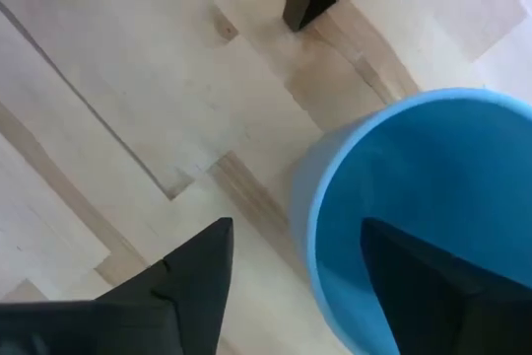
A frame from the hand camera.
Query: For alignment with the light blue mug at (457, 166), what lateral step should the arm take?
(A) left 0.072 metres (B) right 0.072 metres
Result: B
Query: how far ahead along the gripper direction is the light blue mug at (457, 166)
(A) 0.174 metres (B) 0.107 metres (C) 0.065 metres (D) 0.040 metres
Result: D
